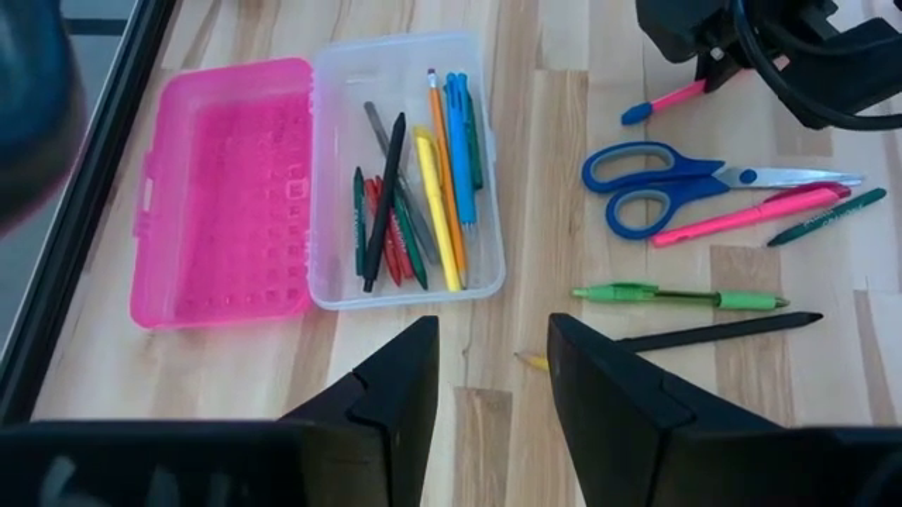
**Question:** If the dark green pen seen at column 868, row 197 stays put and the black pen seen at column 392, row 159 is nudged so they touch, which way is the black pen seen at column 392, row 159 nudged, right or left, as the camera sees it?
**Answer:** right

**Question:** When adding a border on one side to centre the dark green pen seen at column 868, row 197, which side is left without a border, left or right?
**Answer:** left

